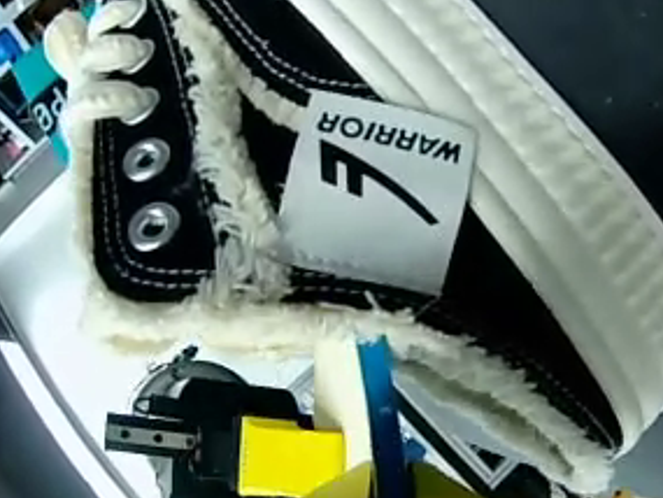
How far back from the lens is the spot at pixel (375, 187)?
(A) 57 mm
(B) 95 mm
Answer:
B
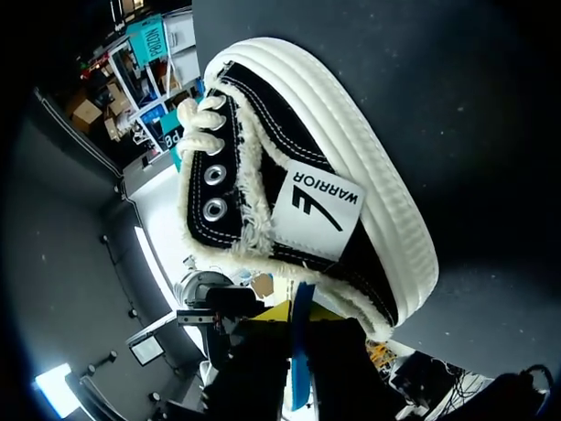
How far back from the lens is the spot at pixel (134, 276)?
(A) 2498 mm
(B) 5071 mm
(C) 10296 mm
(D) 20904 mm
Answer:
A
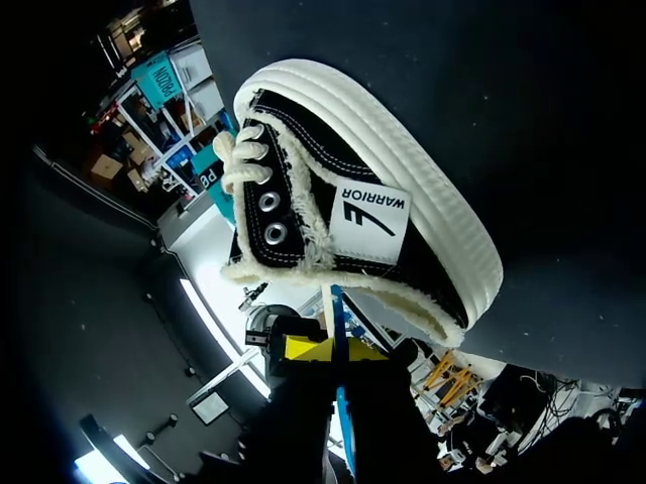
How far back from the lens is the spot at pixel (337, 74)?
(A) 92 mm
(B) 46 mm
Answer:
A
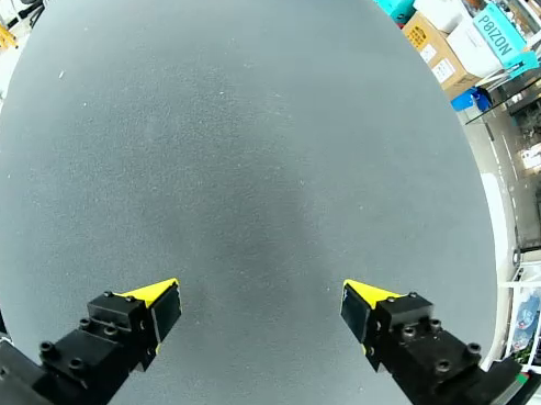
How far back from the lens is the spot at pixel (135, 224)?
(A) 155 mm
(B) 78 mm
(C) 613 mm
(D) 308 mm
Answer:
A
